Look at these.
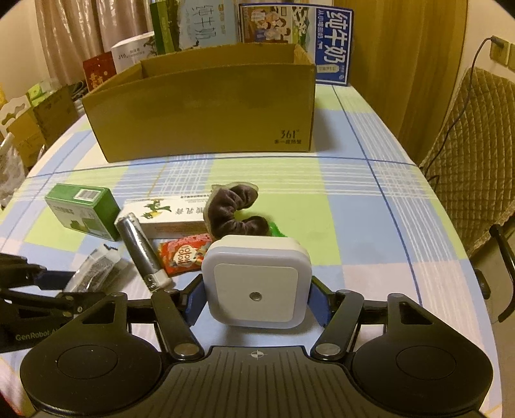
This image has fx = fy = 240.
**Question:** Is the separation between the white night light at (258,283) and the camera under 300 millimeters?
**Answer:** yes

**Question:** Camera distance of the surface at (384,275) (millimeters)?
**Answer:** 201 millimeters

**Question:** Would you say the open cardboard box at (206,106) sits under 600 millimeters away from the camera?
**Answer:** yes

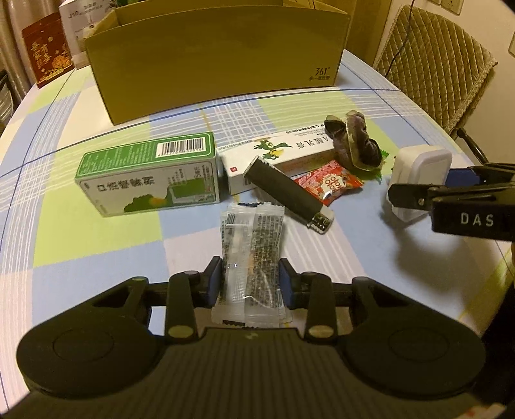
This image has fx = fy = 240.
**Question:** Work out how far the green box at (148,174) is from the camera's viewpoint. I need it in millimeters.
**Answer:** 166 millimeters

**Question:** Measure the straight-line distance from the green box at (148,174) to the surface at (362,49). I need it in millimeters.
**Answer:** 1042 millimeters

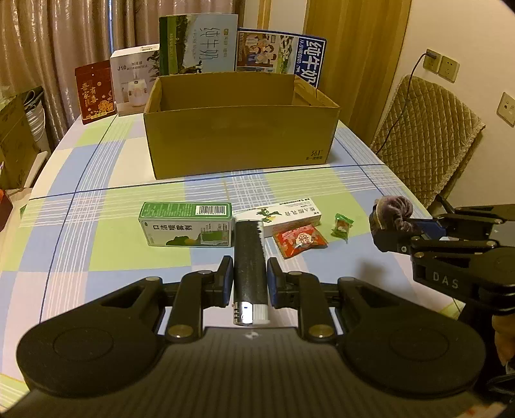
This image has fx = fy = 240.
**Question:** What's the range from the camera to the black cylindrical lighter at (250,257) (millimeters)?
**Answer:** 159 millimeters

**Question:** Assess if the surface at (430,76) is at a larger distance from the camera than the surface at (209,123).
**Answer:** yes

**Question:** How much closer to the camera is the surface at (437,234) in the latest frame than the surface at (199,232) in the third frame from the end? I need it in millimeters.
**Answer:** 77 millimeters

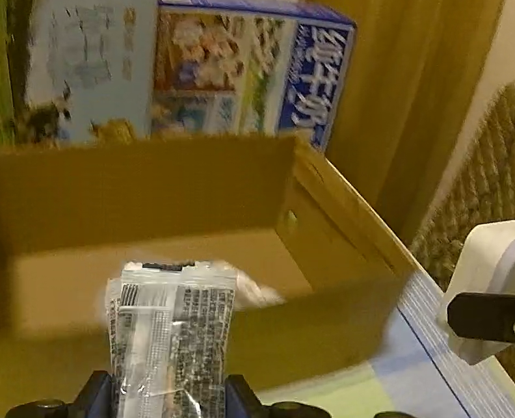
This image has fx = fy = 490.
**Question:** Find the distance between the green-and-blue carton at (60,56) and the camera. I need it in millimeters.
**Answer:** 465 millimeters

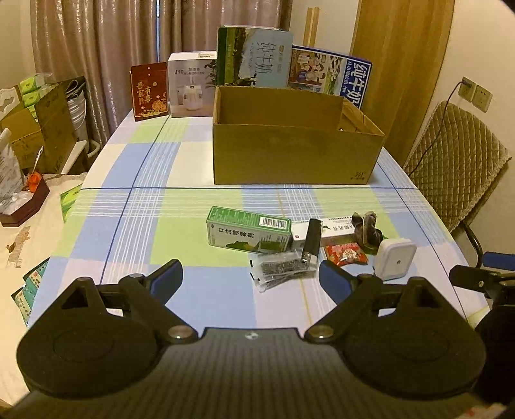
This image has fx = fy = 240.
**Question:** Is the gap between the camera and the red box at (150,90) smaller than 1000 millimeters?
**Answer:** yes

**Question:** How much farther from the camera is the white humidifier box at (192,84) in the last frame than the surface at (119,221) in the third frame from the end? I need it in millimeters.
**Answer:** 269 millimeters

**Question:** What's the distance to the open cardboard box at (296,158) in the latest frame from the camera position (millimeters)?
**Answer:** 436 millimeters

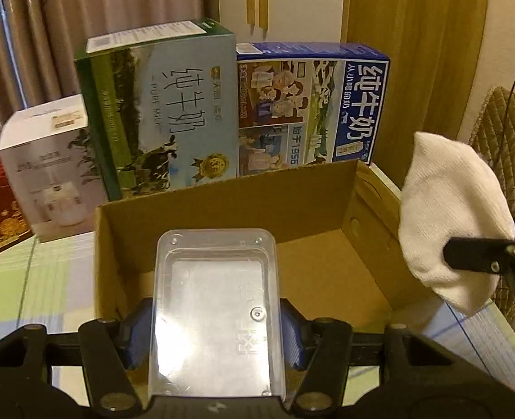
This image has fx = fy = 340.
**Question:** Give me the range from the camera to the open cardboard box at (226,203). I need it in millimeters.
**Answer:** 403 millimeters

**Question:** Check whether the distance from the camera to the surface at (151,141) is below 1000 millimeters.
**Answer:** yes

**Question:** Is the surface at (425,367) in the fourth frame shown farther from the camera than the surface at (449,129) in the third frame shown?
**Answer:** no

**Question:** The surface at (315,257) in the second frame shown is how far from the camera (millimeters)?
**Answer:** 184 millimeters

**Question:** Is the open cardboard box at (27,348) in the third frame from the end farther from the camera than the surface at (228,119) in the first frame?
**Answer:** no

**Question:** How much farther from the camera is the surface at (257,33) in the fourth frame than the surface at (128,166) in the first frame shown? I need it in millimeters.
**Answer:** 249 millimeters

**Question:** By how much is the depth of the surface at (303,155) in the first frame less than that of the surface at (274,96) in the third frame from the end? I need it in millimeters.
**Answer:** 325 millimeters

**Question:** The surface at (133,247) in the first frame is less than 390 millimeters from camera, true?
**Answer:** yes

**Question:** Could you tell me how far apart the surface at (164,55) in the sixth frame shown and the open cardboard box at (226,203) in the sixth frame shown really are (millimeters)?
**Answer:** 198 millimeters

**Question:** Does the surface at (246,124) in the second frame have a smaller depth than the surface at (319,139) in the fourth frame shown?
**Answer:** yes

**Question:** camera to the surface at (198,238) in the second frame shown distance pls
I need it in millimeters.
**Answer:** 190 millimeters

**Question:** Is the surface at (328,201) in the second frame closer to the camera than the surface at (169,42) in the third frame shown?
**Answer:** yes

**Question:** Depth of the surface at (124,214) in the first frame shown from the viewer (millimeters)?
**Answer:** 233 millimeters

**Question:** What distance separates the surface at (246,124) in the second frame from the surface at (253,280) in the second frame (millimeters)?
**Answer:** 198 millimeters

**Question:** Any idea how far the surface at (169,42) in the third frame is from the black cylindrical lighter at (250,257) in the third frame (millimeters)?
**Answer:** 590 millimeters

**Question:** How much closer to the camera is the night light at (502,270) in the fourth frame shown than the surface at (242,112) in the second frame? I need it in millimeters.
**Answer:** 105 millimeters

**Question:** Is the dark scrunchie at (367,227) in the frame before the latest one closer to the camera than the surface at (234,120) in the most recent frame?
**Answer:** yes

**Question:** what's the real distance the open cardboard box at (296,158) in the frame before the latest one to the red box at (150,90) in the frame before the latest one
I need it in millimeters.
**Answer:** 476 millimeters

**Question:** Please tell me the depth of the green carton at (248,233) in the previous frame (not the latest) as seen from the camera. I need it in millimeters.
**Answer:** 334 millimeters

